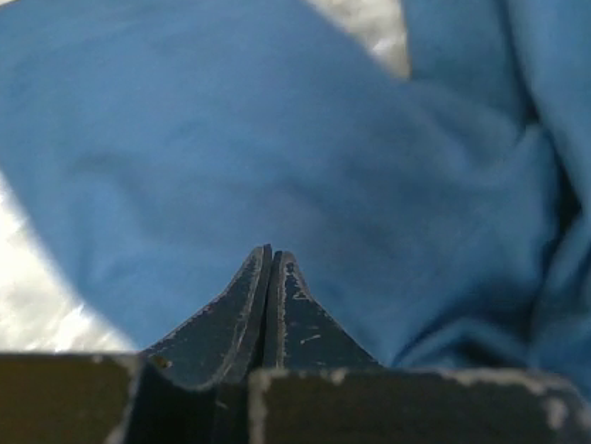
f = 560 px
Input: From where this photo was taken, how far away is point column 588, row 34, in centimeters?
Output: 19.4
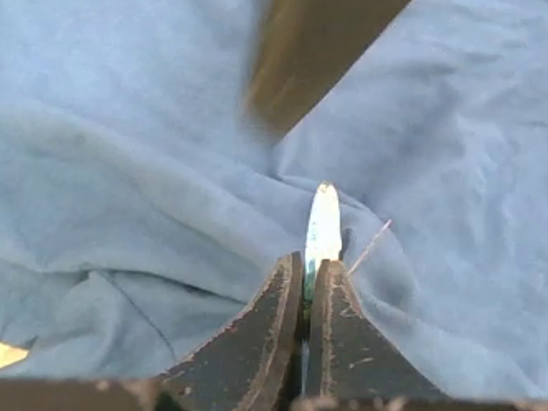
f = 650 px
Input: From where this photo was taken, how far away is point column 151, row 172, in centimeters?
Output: 25.6
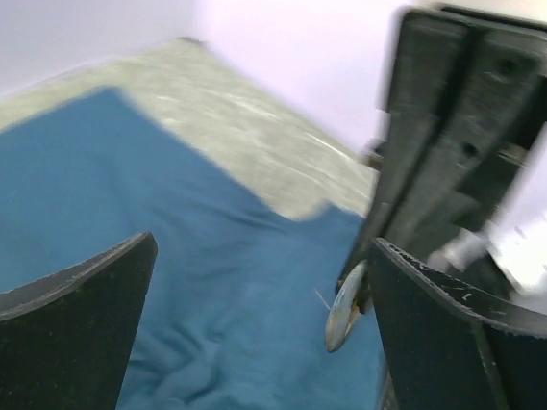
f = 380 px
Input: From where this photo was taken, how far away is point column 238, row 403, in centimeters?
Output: 40.9
